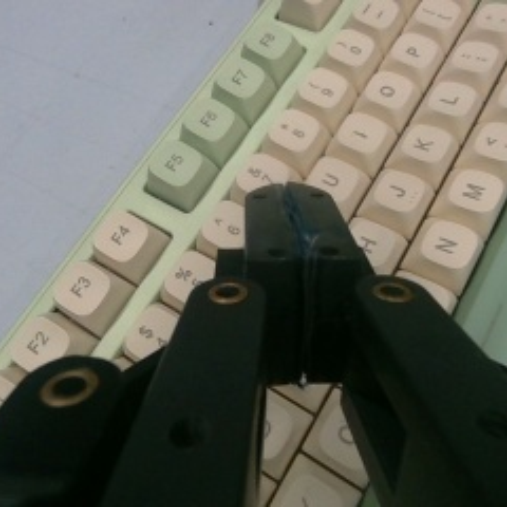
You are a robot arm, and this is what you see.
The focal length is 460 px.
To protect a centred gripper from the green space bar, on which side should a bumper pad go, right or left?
Right.
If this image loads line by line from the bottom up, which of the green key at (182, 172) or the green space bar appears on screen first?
The green space bar.
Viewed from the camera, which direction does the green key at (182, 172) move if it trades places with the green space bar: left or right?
Right.
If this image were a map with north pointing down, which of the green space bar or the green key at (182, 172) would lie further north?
The green space bar.
